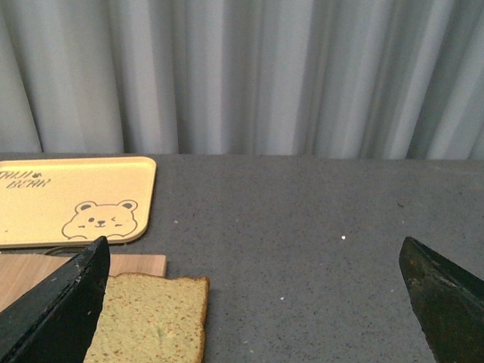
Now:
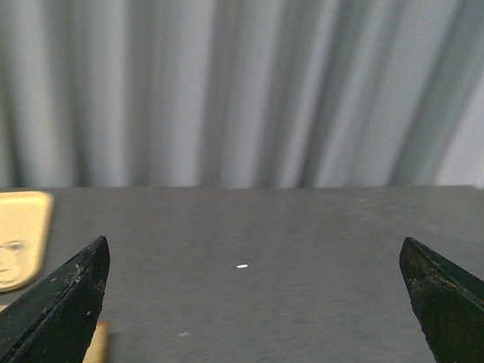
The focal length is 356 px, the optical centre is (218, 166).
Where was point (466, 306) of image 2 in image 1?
on the gripper
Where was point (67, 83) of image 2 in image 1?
[170, 53]
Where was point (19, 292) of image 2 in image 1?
[132, 244]
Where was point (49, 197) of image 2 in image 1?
[155, 163]
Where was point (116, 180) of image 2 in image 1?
[216, 147]
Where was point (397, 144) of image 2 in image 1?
out of view
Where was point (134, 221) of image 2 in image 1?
[233, 187]
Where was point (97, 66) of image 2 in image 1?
[198, 34]
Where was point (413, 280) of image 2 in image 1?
on the gripper
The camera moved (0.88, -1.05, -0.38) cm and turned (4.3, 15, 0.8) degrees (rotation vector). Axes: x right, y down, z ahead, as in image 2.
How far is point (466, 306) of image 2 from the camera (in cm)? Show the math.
Same point in image 1: it moves with the camera, so can't triangulate
Estimated depth: about 7.5 cm
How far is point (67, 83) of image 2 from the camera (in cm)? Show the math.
Same point in image 1: (170, 53)
Lens distortion: small
Corrected for the turn = (170, 53) rotated by (-4.3, -15, -0.8) degrees = (70, 76)
Shift in y = 76 - 83 = -7 px, too small to triangulate
Estimated depth: about 61.3 cm
